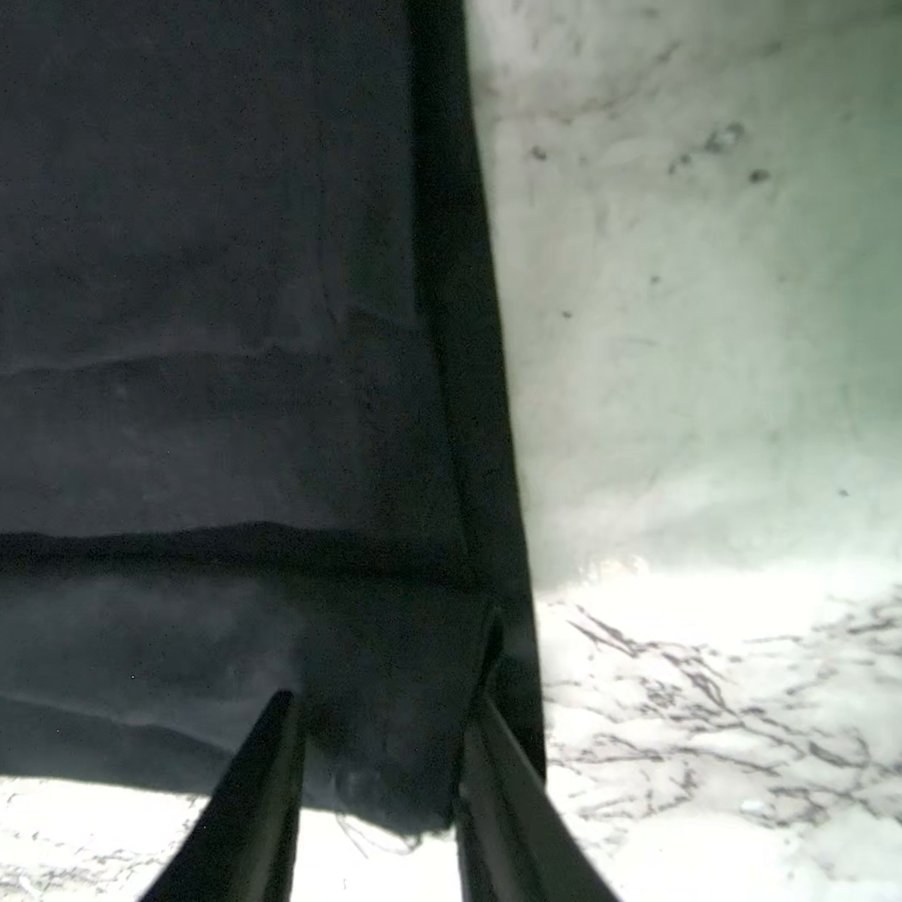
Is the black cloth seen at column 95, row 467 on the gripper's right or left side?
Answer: Left, as far as I can tell.
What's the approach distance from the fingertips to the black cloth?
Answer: Estimated 2.3 centimetres.
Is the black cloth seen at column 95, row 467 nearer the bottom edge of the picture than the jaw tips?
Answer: No.
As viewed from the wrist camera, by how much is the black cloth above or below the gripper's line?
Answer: Target offset 3.9 centimetres up.
